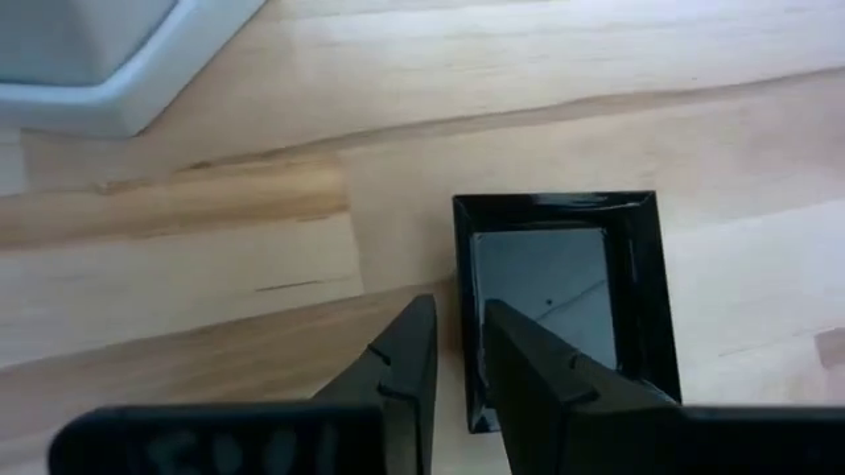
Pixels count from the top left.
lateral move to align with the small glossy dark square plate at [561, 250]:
Right: 0.031 m
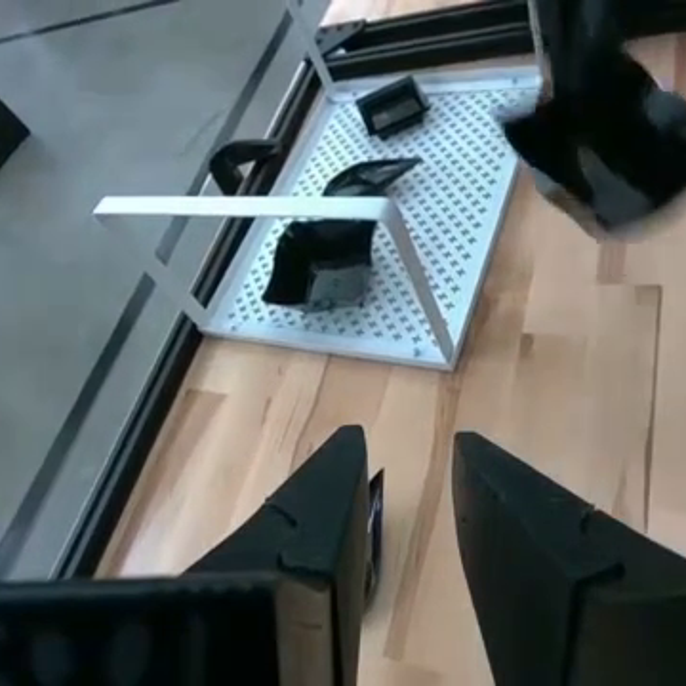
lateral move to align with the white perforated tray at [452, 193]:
Right: 0.069 m
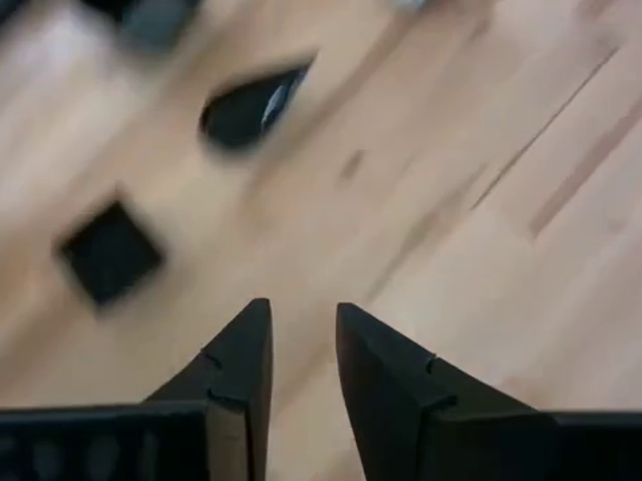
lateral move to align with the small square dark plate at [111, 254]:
Left: 0.117 m
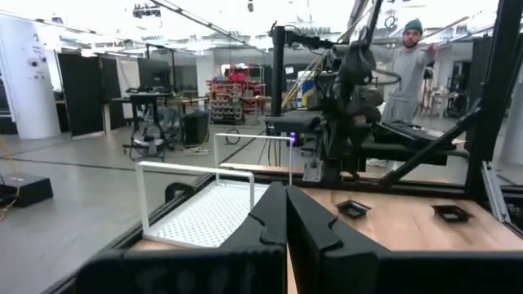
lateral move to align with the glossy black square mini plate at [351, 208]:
Right: 0.154 m
